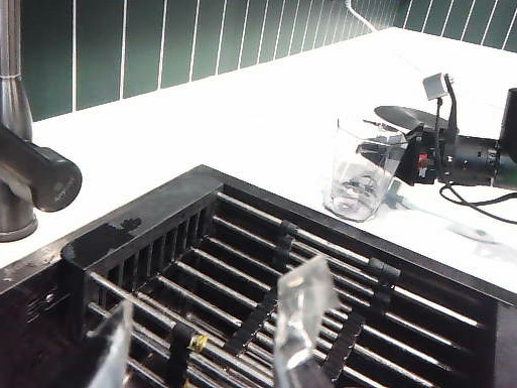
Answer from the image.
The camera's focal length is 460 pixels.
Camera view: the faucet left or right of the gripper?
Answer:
Left.
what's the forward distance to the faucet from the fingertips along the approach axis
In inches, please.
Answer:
8.0 inches.
